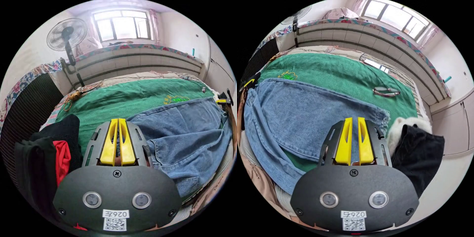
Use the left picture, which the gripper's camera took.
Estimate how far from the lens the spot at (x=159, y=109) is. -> 30.0 cm.
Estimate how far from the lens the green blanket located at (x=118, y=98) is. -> 41.4 cm.
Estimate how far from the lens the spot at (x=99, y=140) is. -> 8.0 cm.
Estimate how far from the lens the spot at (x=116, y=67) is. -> 102.6 cm.
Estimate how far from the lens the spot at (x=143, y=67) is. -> 104.8 cm.
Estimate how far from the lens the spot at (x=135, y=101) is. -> 38.9 cm.
